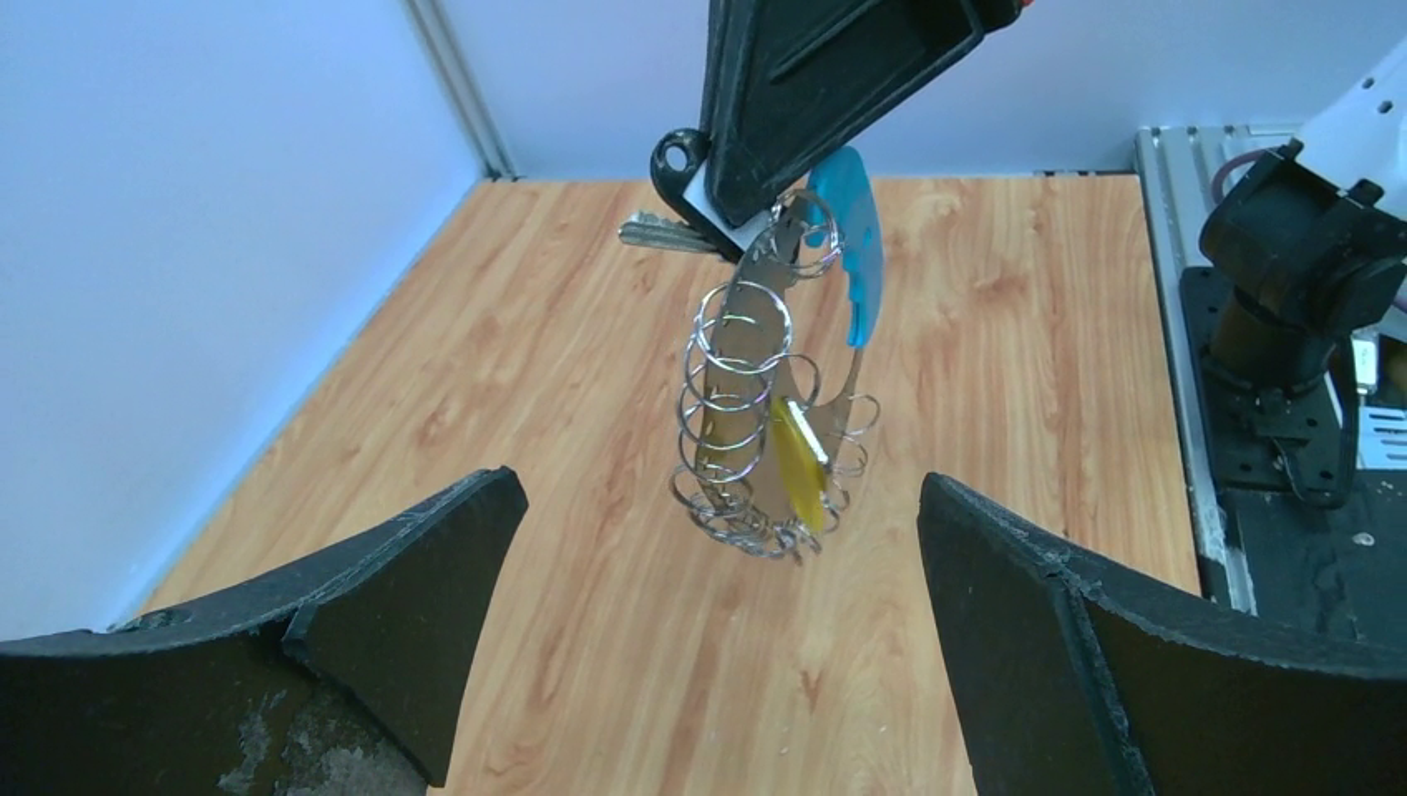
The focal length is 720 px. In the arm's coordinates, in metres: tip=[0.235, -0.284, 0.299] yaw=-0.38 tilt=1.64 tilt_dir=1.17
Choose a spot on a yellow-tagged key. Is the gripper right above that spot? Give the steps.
Yellow-tagged key: at (798, 446)
Where the gripper would land: below the image
Offset right in the image ≈ 0.018 m
Offset up in the image ≈ 0.025 m
Image right, in the arm's axes = (cos(yaw), sin(yaw)) = (cos(-0.38), sin(-0.38)) = (0.929, -0.371)
Image up, in the arm's axes = (-sin(yaw), cos(yaw)) = (0.371, 0.929)
Move = offset right × image right + offset up × image up = 0.018 × (0.929, -0.371) + 0.025 × (0.371, 0.929) = (0.026, 0.017) m
Goal = tip + move = (0.235, -0.284) + (0.026, 0.017) = (0.261, -0.267) m
Distance to move = √(0.026² + 0.017²) = 0.031 m
Lined up (within 0.02 m)? 0.031 ≥ 0.02, so no
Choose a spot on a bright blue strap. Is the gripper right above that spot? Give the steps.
Bright blue strap: at (837, 181)
Where the gripper would land: below the image
Offset right in the image ≈ 0.038 m
Offset up in the image ≈ 0.097 m
Image right, in the arm's axes = (cos(yaw), sin(yaw)) = (cos(-0.38), sin(-0.38)) = (0.929, -0.371)
Image up, in the arm's axes = (-sin(yaw), cos(yaw)) = (0.371, 0.929)
Move = offset right × image right + offset up × image up = 0.038 × (0.929, -0.371) + 0.097 × (0.371, 0.929) = (0.071, 0.076) m
Goal = tip + move = (0.235, -0.284) + (0.071, 0.076) = (0.306, -0.208) m
Distance to move = √(0.071² + 0.076²) = 0.104 m
Lined up (within 0.02 m)? 0.104 ≥ 0.02, so no
